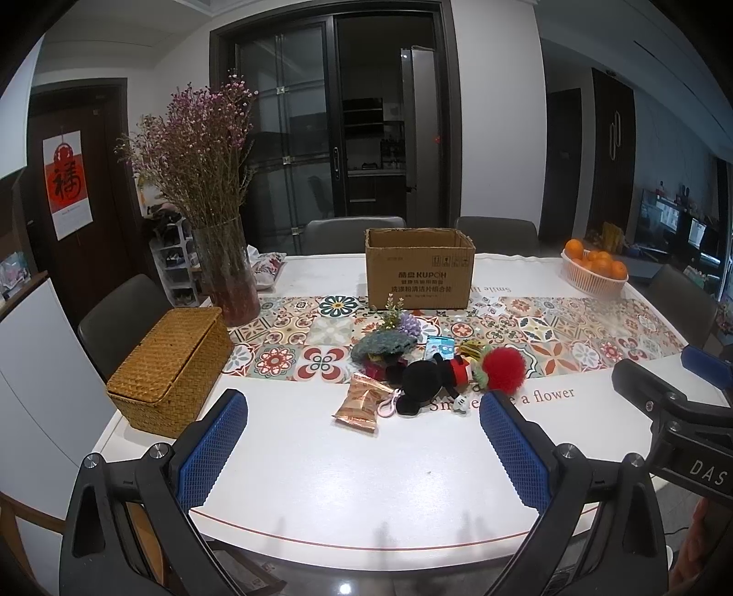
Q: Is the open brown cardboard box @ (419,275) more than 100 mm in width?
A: yep
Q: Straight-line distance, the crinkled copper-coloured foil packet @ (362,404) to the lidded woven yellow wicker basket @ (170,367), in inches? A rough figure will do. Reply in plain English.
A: As the crow flies, the crinkled copper-coloured foil packet @ (362,404) to the lidded woven yellow wicker basket @ (170,367) is 12 in.
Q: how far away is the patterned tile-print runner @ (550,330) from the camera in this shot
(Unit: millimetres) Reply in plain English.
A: Seen from the camera, the patterned tile-print runner @ (550,330) lies at a depth of 538 mm.
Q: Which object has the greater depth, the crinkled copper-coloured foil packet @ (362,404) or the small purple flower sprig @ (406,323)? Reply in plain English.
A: Depth comparison of the crinkled copper-coloured foil packet @ (362,404) and the small purple flower sprig @ (406,323): the farther is the small purple flower sprig.
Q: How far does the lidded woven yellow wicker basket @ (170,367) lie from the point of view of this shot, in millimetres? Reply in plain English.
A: The estimated depth of the lidded woven yellow wicker basket @ (170,367) from the camera is 367 mm.
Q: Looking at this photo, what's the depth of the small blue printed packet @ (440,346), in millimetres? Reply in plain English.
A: From where the picture was taken, the small blue printed packet @ (440,346) is about 485 mm away.
